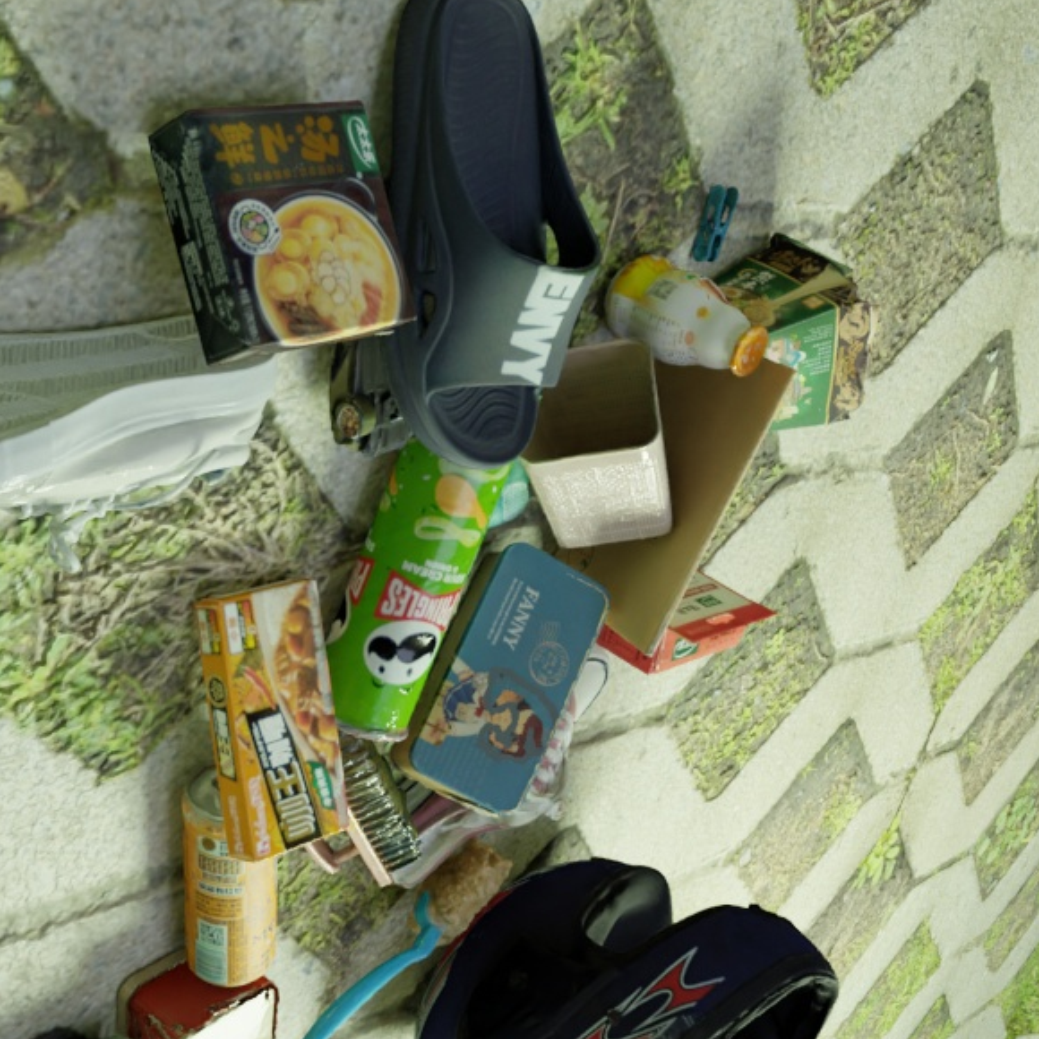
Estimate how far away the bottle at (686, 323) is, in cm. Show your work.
Opposite edges: (610, 286), (764, 357)
Actual size parallel to the image plane ≈ 11.1 cm
Size in the image = √((764 - 610)² + (357 - 286)²) = 170 px
Focal length ≈ 1640 px
Distance = focal length × actual size / size in the image = 1640 × 11.1 / 170 = 107.1 cm
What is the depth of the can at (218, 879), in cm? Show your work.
Opposite edges: (212, 770), (218, 986)
Actual size parallel to the image plane ≈ 13.4 cm
Size in the image = √((218 - 212)² + (986 - 770)²) = 216 px
Distance = focal length × actual size / size in the image = 1640 × 13.4 / 216 = 101.7 cm
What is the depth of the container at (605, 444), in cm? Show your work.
Opposite edges: (596, 344), (596, 547)
Actual size parallel to the image plane ≈ 13.2 cm
Size in the image = 547 - 344 = 203 px
Distance = focal length × actual size / size in the image = 1640 × 13.2 / 203 = 106.6 cm
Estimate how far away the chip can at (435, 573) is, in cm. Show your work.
Opposite edges: (504, 459), (364, 738)
Actual size parallel to the image plane ≈ 19.1 cm
Size in the image = √((504 - 364)² + (738 - 459)²) = 312 px
Distance = focal length × actual size / size in the image = 1640 × 19.1 / 312 = 100.4 cm
